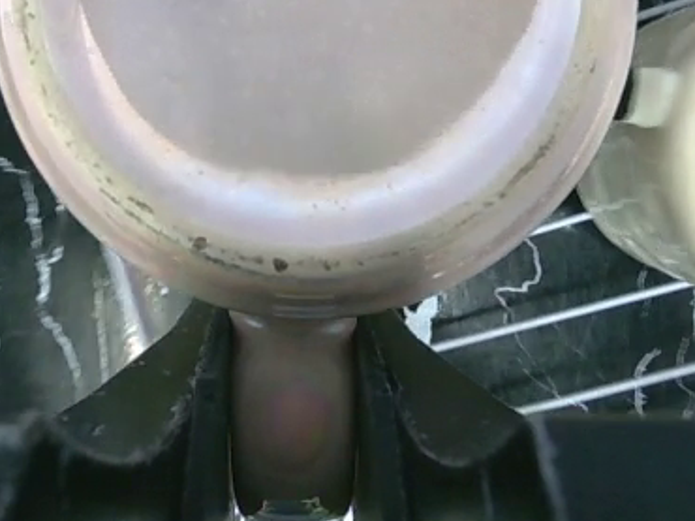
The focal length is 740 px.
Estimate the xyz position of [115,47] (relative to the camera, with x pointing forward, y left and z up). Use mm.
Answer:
(82, 27, 25)

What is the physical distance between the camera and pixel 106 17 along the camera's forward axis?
0.08 meters

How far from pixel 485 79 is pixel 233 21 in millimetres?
30

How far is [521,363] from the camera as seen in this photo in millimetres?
284

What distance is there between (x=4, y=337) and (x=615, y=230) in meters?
0.23

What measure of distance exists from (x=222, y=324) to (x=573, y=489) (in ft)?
0.26

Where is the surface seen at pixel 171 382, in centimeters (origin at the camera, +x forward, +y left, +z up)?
(9.0, 2.1, -1.5)

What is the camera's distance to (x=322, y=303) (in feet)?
0.29

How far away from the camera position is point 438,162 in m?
0.08

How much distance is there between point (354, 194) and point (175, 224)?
0.82 inches

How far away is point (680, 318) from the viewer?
0.28m

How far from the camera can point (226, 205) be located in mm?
83

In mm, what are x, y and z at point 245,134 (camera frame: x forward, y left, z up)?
(83, 12, 15)

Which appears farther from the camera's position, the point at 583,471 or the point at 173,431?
the point at 173,431

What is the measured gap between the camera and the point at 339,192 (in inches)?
3.30

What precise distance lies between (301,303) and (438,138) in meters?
0.03

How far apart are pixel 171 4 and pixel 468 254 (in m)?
0.04

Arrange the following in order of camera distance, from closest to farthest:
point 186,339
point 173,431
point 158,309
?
1. point 173,431
2. point 186,339
3. point 158,309

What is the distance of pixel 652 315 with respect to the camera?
0.917 feet

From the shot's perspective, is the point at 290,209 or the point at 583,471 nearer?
the point at 583,471

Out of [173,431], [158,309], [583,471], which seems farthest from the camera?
[158,309]

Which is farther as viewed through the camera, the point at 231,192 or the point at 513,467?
the point at 231,192

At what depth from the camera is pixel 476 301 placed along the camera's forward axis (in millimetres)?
282
